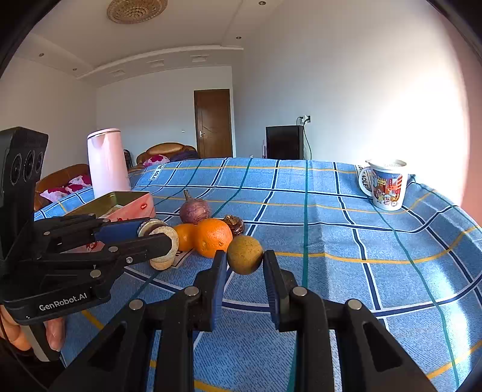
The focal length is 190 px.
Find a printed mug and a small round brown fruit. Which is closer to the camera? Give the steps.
Printed mug: pixel (382, 181), depth: about 28.8 cm
Small round brown fruit: pixel (245, 251), depth: about 11.6 cm
Depths: 11.6 < 28.8
Answer: small round brown fruit
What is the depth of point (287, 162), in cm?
47.5
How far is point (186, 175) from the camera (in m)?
0.523
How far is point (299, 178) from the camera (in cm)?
43.6
